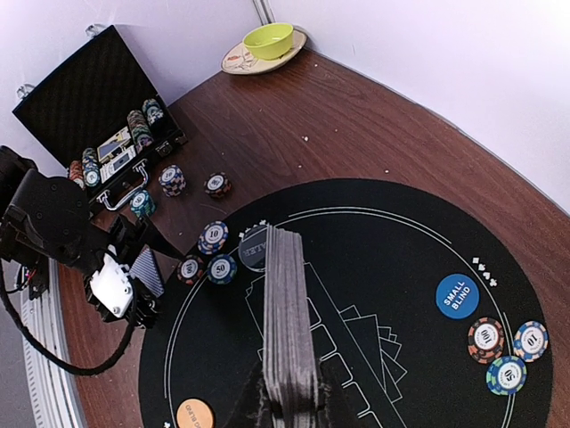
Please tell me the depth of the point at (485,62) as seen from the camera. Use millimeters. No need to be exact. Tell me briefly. 284 mm or so.
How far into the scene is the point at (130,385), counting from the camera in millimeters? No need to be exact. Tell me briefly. Depth: 318 mm.
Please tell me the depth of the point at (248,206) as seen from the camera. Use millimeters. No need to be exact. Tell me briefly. About 415 mm from the camera.
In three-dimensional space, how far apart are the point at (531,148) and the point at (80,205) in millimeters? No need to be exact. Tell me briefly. ~495 mm
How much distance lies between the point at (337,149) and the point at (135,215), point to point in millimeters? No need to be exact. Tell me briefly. 351 mm
